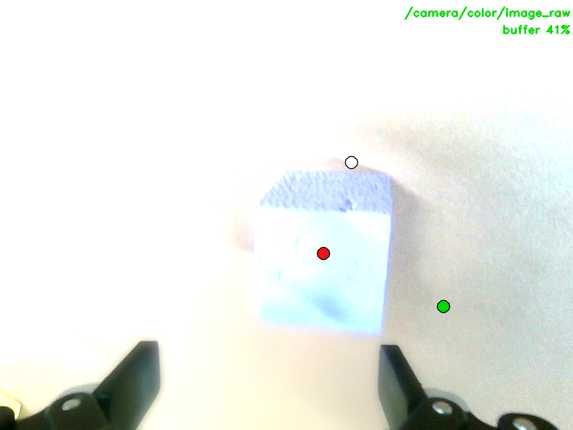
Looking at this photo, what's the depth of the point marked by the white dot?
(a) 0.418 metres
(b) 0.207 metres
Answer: (b) 0.207 metres
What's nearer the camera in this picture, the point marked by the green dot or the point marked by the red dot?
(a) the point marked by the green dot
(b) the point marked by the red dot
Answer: (b) the point marked by the red dot
